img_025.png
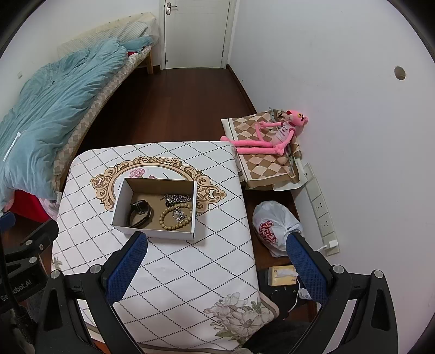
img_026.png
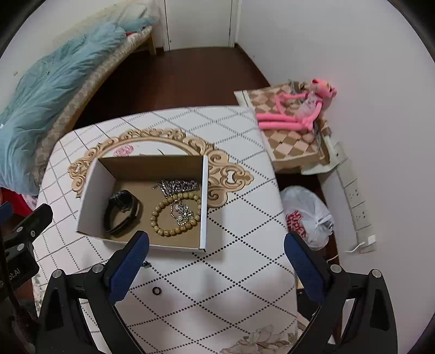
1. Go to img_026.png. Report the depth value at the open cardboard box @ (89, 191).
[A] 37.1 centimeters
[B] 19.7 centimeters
[B]
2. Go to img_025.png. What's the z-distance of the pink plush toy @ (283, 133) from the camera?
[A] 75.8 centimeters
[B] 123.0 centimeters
[A]
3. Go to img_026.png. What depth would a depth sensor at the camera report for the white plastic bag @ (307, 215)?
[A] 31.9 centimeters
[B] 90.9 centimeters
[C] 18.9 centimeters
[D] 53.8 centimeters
[D]
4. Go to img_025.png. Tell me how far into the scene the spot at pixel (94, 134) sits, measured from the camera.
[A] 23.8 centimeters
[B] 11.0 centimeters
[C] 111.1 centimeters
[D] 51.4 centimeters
[C]
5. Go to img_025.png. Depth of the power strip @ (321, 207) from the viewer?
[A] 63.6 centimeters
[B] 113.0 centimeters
[A]
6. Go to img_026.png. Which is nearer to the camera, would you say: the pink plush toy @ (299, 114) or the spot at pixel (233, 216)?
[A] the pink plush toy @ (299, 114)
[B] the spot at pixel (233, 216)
[B]
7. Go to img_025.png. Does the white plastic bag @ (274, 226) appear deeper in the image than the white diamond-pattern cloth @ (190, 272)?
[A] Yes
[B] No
[A]
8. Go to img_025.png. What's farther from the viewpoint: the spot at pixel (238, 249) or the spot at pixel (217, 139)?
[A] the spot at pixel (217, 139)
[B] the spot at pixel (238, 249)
[A]
